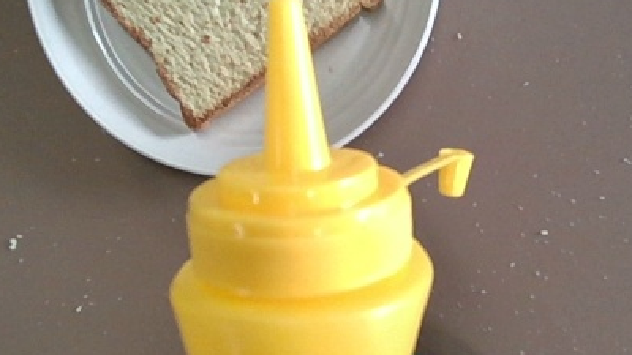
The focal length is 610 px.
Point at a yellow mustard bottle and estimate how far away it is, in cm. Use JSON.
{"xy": [299, 294], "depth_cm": 8.7}
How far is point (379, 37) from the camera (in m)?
0.303
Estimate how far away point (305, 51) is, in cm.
9.5
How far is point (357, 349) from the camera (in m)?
0.090
